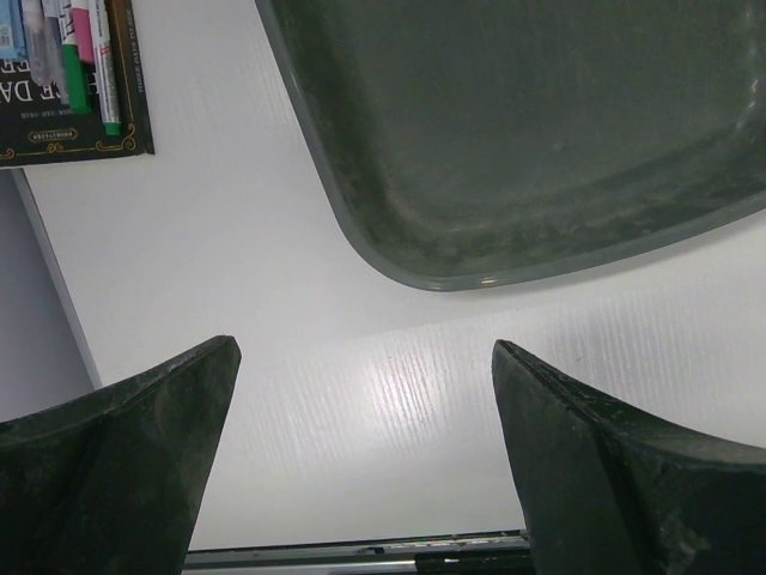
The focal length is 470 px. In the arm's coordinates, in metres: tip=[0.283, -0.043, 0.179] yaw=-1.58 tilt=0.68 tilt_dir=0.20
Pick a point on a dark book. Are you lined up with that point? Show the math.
Dark book: pixel (41, 132)
Where the gripper would land, going straight down: (422, 284)
Offset right in the image ~ -0.278 m
Offset up in the image ~ 0.093 m
Image right, in the arm's axes = (cos(yaw), sin(yaw)) = (cos(-1.58), sin(-1.58)) = (-0.009, -1.000)
Image up, in the arm's axes = (-sin(yaw), cos(yaw)) = (1.000, -0.009)
Move = offset right * image right + offset up * image up = -0.278 * (-0.009, -1.000) + 0.093 * (1.000, -0.009) = (0.096, 0.277) m
Target = tip + move = (0.283, -0.043) + (0.096, 0.277) = (0.379, 0.234) m
Length of the move = sqrt(0.096**2 + 0.277**2) = 0.293 m
Lined up (within 0.02 m)? 0.293 >= 0.02, so no
